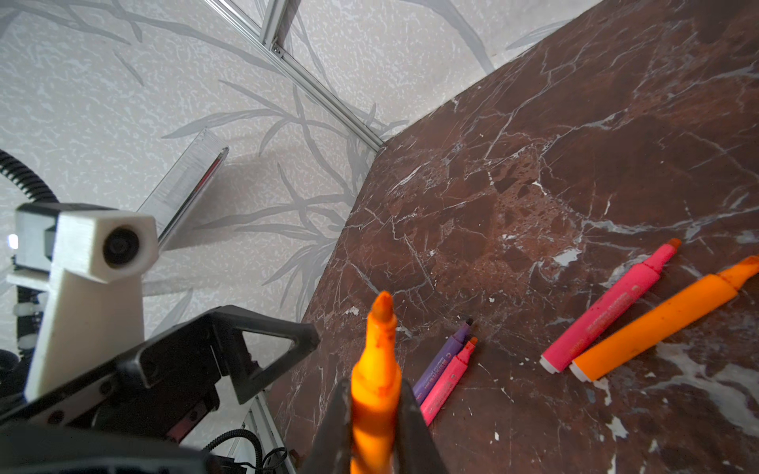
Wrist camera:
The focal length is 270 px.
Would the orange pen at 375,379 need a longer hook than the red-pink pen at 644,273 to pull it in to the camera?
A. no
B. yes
A

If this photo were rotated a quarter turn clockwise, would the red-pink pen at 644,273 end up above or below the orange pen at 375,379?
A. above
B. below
B

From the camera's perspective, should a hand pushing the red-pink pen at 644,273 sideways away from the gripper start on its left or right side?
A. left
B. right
A

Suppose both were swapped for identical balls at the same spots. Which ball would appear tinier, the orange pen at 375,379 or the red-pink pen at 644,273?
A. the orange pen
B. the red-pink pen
B

